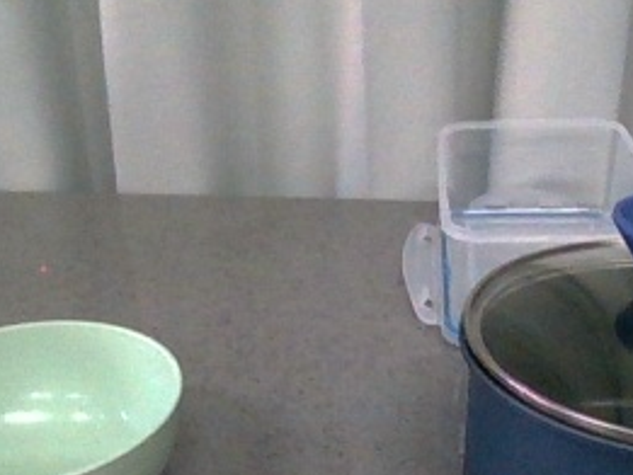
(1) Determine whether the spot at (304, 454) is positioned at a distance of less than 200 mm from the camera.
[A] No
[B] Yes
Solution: A
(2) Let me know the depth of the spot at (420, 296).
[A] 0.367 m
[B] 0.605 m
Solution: B
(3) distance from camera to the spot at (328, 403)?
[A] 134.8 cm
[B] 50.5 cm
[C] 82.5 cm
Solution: B
